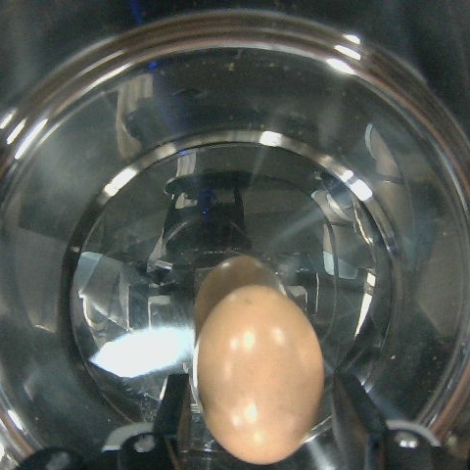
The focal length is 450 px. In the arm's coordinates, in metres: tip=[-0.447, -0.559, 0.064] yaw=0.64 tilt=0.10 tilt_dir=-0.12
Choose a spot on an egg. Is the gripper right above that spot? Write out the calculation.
Egg: at (258, 359)
Spot straight below the gripper: (260, 399)
Error right in the picture: about -0.004 m
Error up in the picture: about 0.026 m
Picture right, in the arm's axes = (cos(yaw), sin(yaw)) = (cos(0.64), sin(0.64)) = (0.802, 0.597)
Picture up, in the arm's axes = (-sin(yaw), cos(yaw)) = (-0.597, 0.802)
Move = error right * picture right + error up * picture up = -0.004 * (0.802, 0.597) + 0.026 * (-0.597, 0.802) = (-0.019, 0.018) m
Target = tip + move = (-0.447, -0.559) + (-0.019, 0.018) = (-0.466, -0.541) m
Distance to move = sqrt((-0.019)^2 + 0.018^2) = 0.026 m
Lined up (within 0.02 m)? 0.026 >= 0.02, so no
